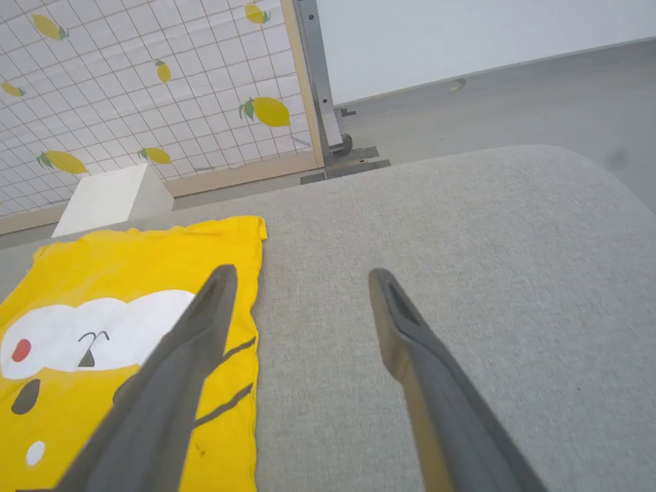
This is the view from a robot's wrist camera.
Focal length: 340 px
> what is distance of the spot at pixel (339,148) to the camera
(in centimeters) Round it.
Roughly 95 cm.
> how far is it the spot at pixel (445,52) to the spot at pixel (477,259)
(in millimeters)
My estimate is 847 mm.
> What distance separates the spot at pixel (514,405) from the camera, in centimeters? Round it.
25 cm or so.
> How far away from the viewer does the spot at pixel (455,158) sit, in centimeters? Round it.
Looks like 43 cm.
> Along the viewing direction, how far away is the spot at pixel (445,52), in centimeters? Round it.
Somewhere near 95 cm.
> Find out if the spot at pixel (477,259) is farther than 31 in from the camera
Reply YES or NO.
NO.
